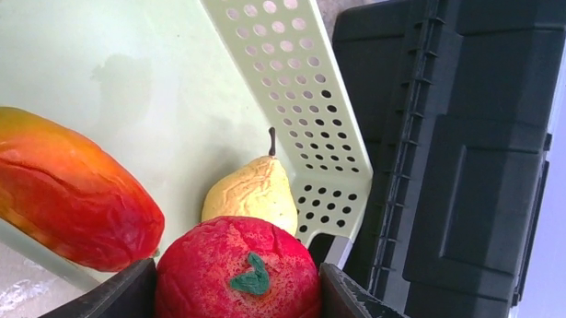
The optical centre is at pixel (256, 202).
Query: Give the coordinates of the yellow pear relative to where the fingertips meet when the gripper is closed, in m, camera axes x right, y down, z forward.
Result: [0.005, -0.031, 0.126]
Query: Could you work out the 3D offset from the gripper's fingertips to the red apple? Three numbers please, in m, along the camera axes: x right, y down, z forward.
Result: [0.002, 0.006, -0.029]
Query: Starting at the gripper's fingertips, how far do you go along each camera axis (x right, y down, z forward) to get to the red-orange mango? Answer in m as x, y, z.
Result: [-0.081, -0.031, 0.016]
